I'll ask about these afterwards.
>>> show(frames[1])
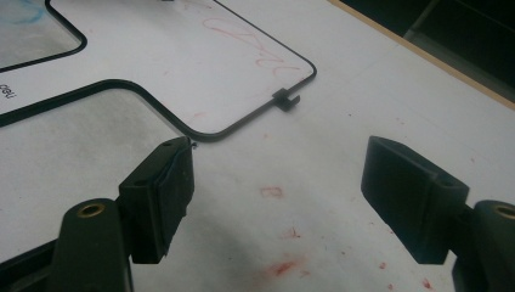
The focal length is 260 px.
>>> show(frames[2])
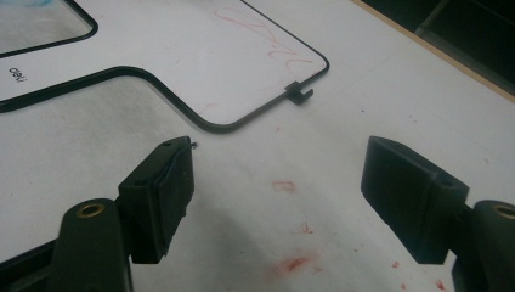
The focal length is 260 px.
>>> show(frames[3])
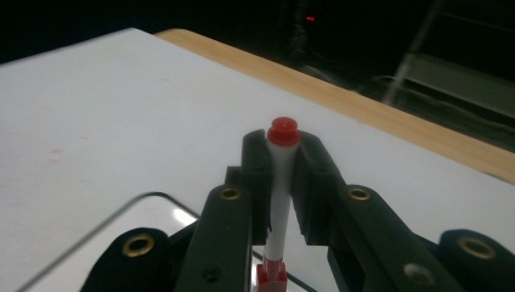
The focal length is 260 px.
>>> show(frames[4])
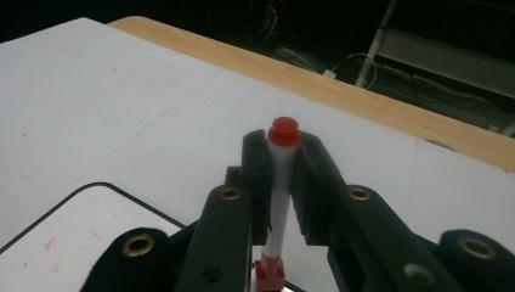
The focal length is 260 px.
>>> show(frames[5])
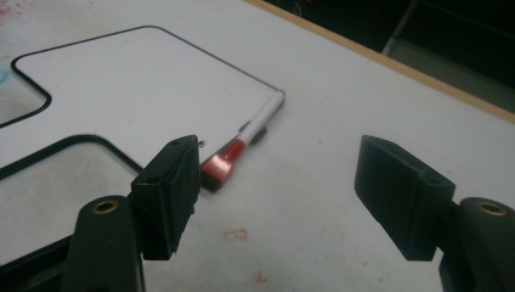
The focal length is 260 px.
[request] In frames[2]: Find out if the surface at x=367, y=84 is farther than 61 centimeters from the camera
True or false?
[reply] False
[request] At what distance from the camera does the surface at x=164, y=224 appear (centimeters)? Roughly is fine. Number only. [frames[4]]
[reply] 18
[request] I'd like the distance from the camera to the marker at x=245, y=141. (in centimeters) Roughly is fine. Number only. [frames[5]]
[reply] 21
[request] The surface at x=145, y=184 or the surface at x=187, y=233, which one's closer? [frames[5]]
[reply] surface at x=145, y=184
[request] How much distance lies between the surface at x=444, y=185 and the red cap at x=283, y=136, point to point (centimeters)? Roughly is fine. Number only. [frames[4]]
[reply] 22
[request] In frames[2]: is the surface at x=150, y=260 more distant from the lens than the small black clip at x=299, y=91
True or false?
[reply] False
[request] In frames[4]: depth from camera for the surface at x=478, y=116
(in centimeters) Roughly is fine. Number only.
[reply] 141
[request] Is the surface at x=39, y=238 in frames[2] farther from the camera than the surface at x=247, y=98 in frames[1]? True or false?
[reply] False
